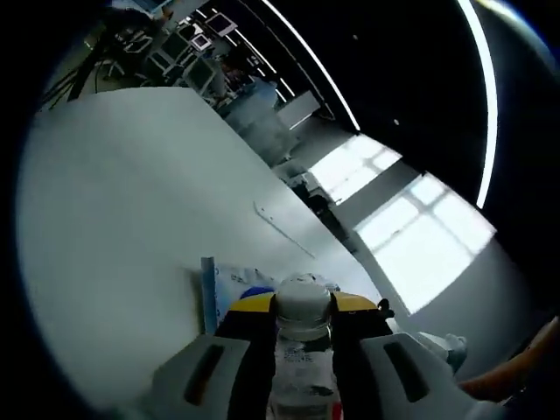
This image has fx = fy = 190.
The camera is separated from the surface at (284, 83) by 182.0in.
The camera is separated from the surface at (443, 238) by 81.2in.
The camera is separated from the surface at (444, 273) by 71.6in.
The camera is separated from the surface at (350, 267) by 44.9in.
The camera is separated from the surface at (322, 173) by 168.0in.
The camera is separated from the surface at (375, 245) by 105.9in.
